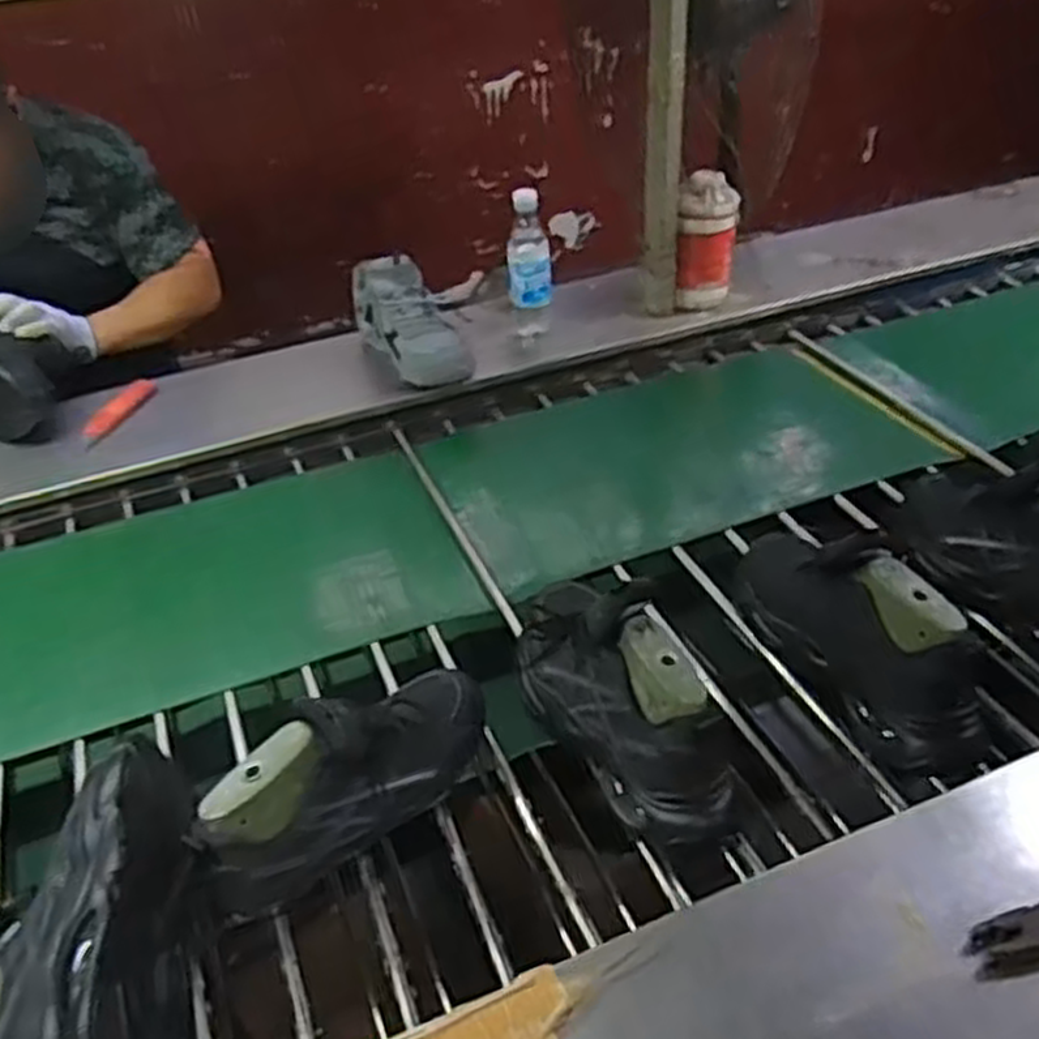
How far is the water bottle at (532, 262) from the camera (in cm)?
141.1
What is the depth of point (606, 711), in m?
0.78
